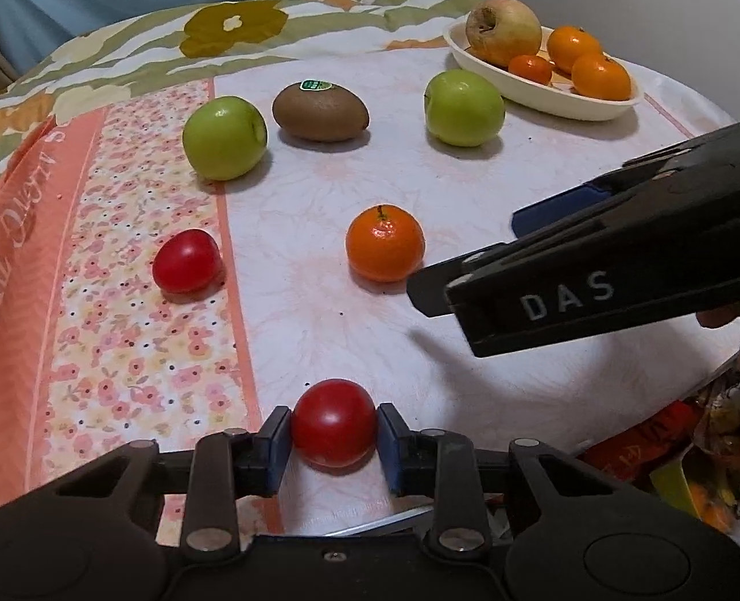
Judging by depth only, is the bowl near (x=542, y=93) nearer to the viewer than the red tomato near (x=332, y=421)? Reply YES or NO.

NO

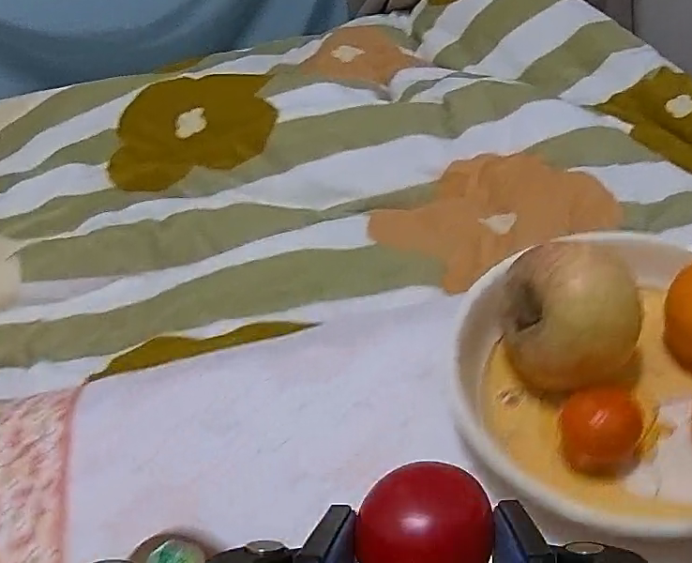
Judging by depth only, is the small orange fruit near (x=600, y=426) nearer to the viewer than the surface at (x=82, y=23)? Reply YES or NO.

YES

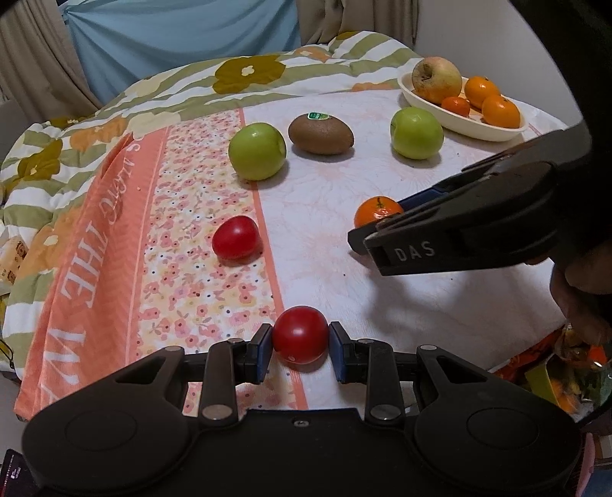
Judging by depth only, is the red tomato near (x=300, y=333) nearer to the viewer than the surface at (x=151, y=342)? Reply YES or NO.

YES

